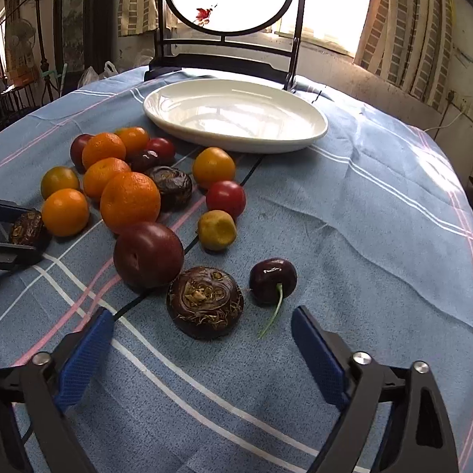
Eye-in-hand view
(1) Reading the image from its top edge downward, does the small red fruit at <226, 195> come after the dark brown round fruit at <204, 297>?
Solution: no
(2) If the photo is cropped starting at the lower edge, would the dark brown round fruit at <204, 297> be removed before the yellow fruit at <215, 226>?
Solution: yes
